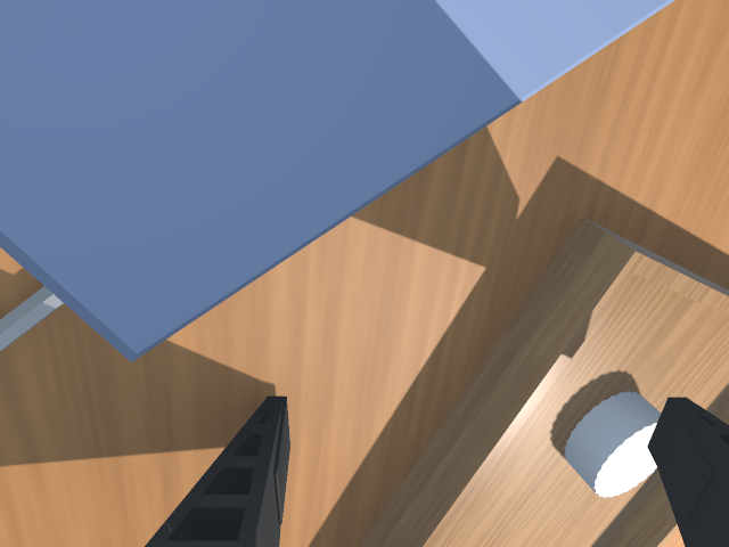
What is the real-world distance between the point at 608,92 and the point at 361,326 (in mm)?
68

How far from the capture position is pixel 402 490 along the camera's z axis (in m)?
0.158

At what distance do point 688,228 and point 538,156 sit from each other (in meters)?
0.060

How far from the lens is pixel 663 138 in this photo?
132mm

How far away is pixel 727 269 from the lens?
0.565 feet

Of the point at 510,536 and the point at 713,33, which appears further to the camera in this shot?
the point at 510,536

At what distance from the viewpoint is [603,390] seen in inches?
6.78

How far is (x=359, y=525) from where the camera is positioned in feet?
0.529

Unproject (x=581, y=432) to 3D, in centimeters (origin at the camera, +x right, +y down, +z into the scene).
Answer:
(6.3, 4.6, 17.5)

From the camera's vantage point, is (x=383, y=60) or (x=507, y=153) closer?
(x=383, y=60)

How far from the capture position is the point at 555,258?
0.137m

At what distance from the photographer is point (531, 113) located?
0.372 feet

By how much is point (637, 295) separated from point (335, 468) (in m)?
0.088

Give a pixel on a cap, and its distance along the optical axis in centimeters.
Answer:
(614, 445), 16.6 centimeters

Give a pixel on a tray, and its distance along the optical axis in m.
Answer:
[517,373], 0.138 m

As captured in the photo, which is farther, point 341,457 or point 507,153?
point 341,457

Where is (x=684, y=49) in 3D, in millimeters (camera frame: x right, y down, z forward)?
(64, -45, 121)

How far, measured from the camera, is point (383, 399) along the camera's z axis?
139 mm
